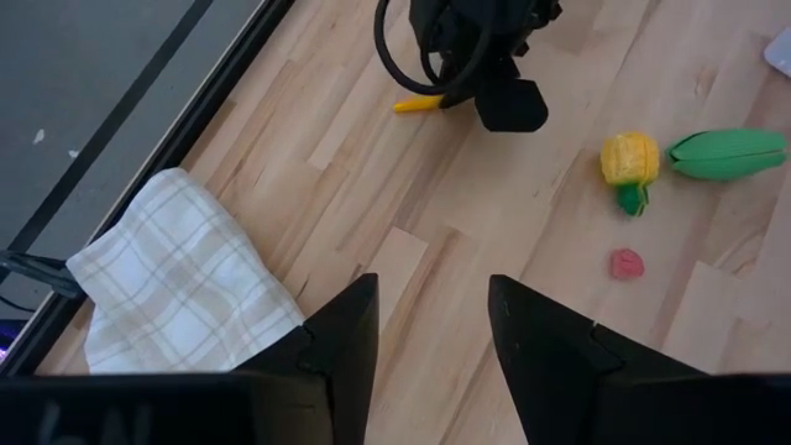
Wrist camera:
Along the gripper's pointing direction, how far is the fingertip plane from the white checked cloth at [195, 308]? 8.8 inches
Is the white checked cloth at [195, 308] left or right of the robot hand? left
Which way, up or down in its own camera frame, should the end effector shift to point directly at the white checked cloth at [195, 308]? down
